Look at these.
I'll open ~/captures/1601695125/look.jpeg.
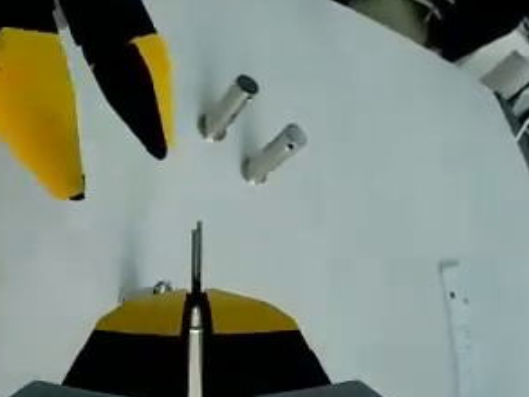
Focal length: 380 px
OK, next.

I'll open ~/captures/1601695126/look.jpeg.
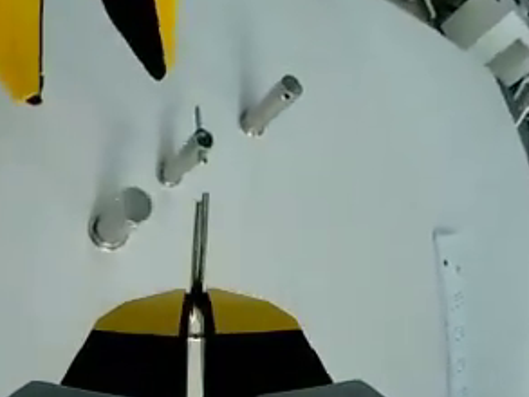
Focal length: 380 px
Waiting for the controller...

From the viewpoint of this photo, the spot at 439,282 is forty-two centimetres away.
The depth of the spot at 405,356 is thirty-six centimetres.
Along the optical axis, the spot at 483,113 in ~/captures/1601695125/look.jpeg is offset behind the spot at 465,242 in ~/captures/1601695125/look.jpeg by twenty-nine centimetres.
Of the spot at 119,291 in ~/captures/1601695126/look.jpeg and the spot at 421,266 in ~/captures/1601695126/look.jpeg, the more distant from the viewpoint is the spot at 421,266 in ~/captures/1601695126/look.jpeg.
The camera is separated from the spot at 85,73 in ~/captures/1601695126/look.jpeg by twenty-six centimetres.
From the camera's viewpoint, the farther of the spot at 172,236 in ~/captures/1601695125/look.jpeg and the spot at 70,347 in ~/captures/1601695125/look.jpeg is the spot at 172,236 in ~/captures/1601695125/look.jpeg.
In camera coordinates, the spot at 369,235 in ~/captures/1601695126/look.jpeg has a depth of thirty-seven centimetres.
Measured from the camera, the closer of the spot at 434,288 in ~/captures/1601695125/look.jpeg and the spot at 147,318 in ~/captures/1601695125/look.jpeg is the spot at 147,318 in ~/captures/1601695125/look.jpeg.
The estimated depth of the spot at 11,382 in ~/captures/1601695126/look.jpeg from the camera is seventeen centimetres.
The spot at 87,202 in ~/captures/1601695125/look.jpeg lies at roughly twenty-four centimetres from the camera.
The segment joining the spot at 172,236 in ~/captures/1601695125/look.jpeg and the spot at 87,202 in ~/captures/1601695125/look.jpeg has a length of six centimetres.
